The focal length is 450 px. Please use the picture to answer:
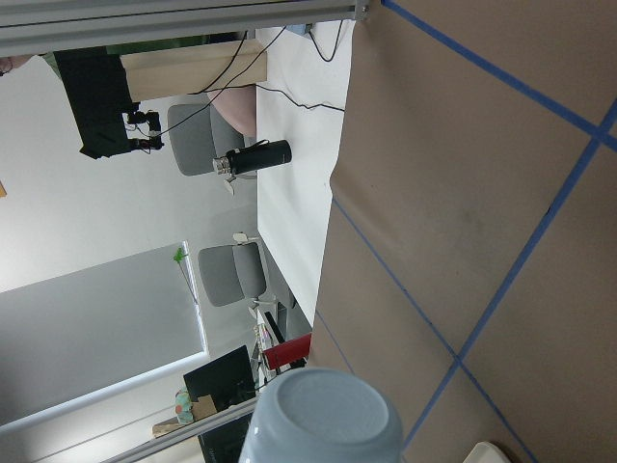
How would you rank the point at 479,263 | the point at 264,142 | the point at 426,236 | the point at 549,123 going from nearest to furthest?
1. the point at 549,123
2. the point at 479,263
3. the point at 426,236
4. the point at 264,142

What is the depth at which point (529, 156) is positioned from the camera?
0.459 meters

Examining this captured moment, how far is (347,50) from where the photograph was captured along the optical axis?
909mm

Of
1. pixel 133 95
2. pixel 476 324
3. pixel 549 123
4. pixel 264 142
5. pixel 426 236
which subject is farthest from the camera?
pixel 264 142

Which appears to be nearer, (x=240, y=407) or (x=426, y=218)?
(x=426, y=218)

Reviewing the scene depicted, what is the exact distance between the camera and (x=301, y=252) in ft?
4.885

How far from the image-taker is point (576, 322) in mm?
464

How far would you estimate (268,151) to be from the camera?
1.308m

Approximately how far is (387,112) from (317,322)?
27.77 inches

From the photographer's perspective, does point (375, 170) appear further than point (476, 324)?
Yes

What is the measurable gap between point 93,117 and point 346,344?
90.0 cm

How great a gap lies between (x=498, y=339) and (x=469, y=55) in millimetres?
352

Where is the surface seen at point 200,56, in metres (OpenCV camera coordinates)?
(-0.307, -0.486, 1.247)

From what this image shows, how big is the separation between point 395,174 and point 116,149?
0.935m

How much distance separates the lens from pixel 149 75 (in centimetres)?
120.1

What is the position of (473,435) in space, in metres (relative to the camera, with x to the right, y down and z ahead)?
(0.254, 0.318, 0.689)

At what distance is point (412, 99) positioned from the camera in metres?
0.602

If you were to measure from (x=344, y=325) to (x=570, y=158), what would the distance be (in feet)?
2.338

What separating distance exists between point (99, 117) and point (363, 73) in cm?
84.3

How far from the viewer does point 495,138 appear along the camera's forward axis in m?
0.493

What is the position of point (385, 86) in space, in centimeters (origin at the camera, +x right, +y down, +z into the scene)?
(11.0, -20.9, 64.8)

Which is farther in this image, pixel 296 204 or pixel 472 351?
pixel 296 204

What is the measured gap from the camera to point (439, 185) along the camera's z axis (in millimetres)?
601
